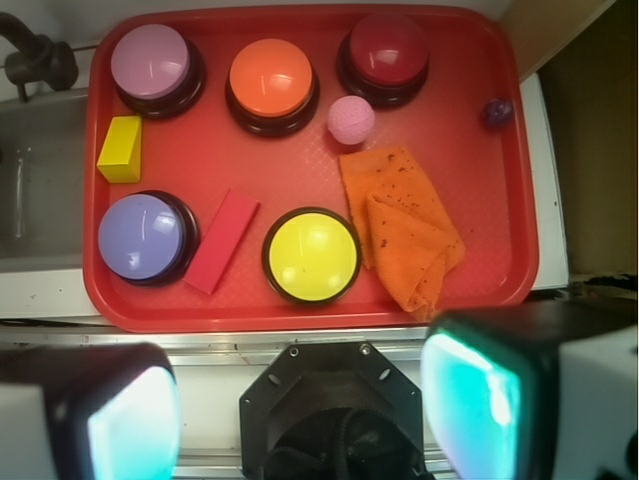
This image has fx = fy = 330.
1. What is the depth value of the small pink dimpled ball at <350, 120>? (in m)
0.275 m.
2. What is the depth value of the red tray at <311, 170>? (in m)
0.297 m.
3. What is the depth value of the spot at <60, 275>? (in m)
0.291 m.
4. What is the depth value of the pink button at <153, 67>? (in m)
0.272 m.
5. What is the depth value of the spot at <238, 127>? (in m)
0.299 m.
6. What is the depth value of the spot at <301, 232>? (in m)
0.259 m.
